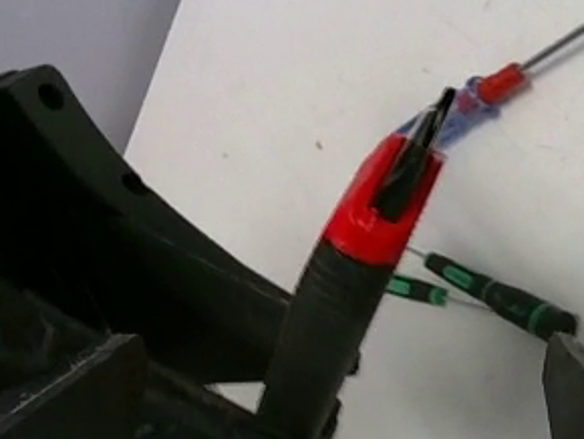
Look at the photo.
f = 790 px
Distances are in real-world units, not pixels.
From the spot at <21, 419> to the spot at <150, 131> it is 648 millimetres.
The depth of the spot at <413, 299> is 425 millimetres.
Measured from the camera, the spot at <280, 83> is 564 millimetres away.
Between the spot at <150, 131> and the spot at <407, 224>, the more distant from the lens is the spot at <150, 131>.
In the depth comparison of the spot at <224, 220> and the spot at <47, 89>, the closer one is the spot at <47, 89>.
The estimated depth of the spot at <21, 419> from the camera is 103 millimetres.
